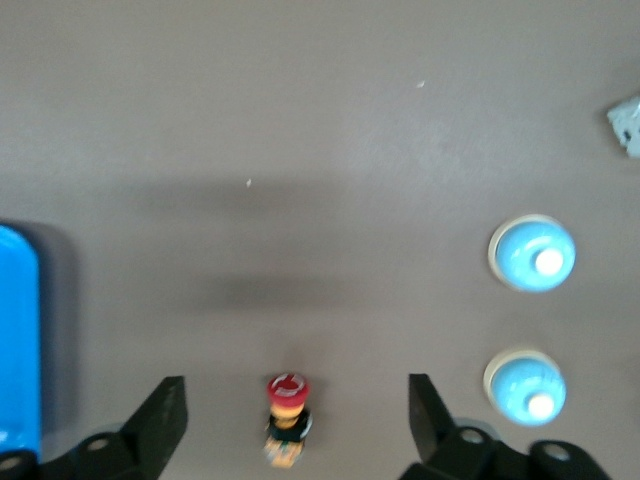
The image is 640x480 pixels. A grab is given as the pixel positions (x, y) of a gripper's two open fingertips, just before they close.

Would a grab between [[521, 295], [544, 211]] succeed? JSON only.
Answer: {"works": true}

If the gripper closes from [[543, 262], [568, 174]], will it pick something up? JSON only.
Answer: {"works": false, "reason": "finger_hits_object"}

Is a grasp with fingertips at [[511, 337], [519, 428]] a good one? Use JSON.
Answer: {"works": true}

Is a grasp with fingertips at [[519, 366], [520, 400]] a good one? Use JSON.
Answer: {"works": false, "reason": "too_narrow"}

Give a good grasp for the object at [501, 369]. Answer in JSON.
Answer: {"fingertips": [[483, 409], [562, 355]]}

